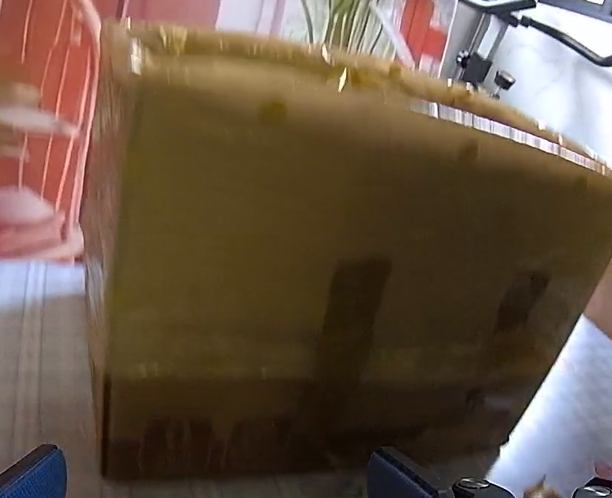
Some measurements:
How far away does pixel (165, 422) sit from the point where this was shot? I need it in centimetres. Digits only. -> 25.7
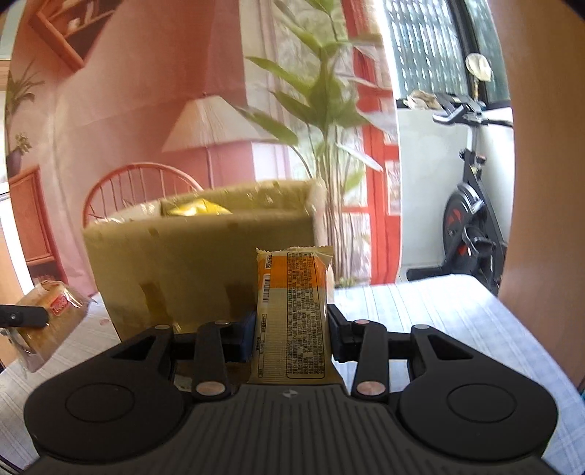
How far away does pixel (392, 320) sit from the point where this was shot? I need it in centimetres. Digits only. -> 39.9
